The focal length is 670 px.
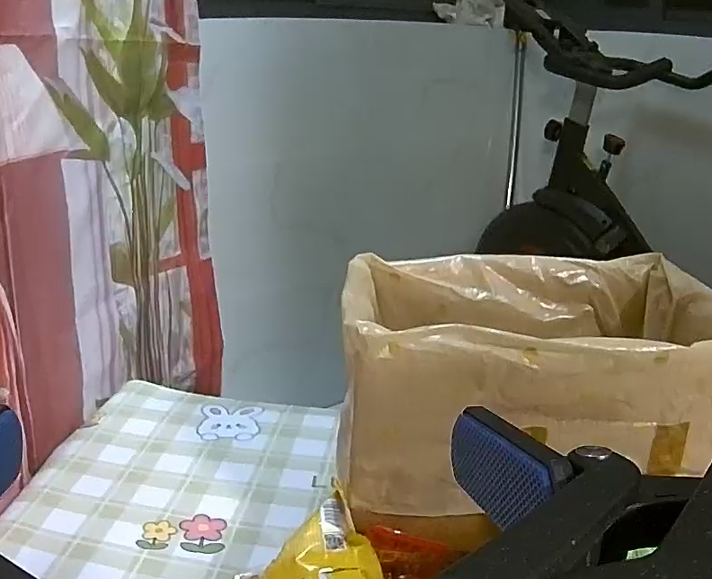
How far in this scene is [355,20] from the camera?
1.50 m

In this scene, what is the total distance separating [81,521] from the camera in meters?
0.55

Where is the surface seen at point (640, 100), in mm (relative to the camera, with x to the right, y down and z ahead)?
(767, -477, 1612)

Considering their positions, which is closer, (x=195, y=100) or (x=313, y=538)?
(x=313, y=538)

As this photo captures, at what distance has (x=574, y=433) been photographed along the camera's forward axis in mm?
432

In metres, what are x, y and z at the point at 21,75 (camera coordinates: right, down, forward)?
(-0.324, -0.211, 0.577)

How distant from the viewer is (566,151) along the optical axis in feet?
5.04

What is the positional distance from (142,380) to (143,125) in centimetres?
35.8

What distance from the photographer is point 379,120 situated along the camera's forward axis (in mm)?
1611

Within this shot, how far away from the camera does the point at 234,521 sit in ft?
1.88

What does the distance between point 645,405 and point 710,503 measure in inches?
14.61

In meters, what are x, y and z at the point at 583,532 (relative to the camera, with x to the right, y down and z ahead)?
(0.031, 0.031, 0.080)

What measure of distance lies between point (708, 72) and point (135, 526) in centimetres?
151.6

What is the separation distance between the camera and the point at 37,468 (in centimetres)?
67.1

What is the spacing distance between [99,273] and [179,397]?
0.18 m

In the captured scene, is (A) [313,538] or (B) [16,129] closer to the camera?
(A) [313,538]

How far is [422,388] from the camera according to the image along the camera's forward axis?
424 mm

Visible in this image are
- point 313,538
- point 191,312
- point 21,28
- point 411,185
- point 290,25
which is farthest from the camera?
point 411,185

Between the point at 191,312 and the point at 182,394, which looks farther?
the point at 191,312

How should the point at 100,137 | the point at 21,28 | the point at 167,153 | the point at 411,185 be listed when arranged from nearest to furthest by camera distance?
the point at 21,28, the point at 100,137, the point at 167,153, the point at 411,185

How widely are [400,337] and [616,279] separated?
280 millimetres

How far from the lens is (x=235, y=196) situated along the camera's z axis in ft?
4.59

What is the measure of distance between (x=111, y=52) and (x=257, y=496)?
54.4cm
